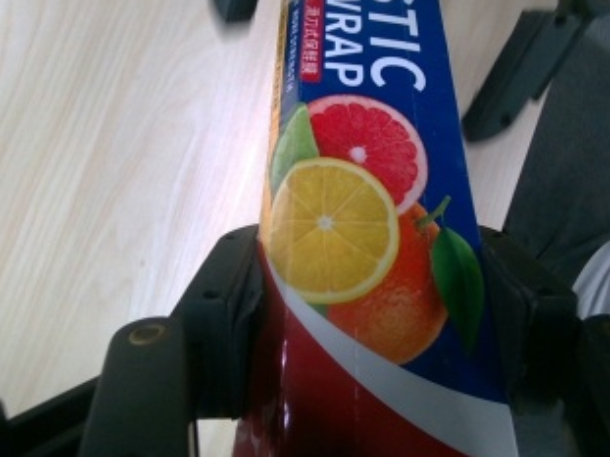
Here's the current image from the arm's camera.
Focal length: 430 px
Seen from the camera, the point at column 57, row 81 lies at a depth of 11.6 inches.
From the lens, the point at column 467, row 22 is about 12.2 inches away.
The point at column 579, row 214 sits deeper in the scene than the point at column 236, row 253, by 13.7 inches.
